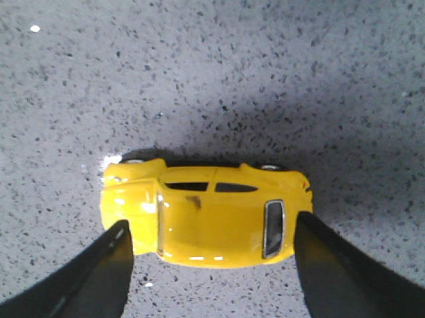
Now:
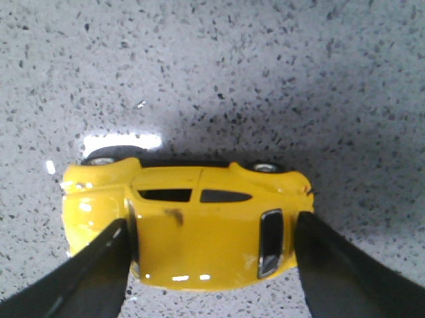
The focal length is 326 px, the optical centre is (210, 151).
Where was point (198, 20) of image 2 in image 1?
[206, 48]
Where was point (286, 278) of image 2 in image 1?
[283, 267]
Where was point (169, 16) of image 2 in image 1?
[183, 45]
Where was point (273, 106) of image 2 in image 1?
[268, 116]
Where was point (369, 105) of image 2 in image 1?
[349, 115]
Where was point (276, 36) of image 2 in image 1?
[270, 59]
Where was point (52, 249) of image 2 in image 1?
[81, 239]
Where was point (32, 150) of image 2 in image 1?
[69, 153]
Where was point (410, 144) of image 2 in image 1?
[385, 148]
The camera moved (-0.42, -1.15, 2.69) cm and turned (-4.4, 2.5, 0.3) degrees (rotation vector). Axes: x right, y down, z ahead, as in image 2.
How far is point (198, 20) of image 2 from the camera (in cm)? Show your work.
Same point in image 1: (206, 48)
Lens distortion: small
Corrected for the turn = (206, 48) rotated by (4.4, -2.5, -0.3) degrees = (191, 20)
Parallax in x = 191 - 198 = -7 px, too small to triangulate
Depth by eye: about 13.1 cm
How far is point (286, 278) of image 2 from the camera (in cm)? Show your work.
Same point in image 1: (283, 267)
Lens distortion: small
Corrected for the turn = (283, 267) rotated by (4.4, -2.5, -0.3) degrees = (267, 238)
Parallax in y = 238 - 278 = -40 px
Pixels from centre = 238 - 151 = 87 px
Depth = (focal length * move down - pixels from centre * move ahead) / parallax = (326 * (-1.15) - 87 * 2.69) / (-40) = (-374.9 - 234.03) / (-40) = -608.93 / (-40) = 15.2 cm
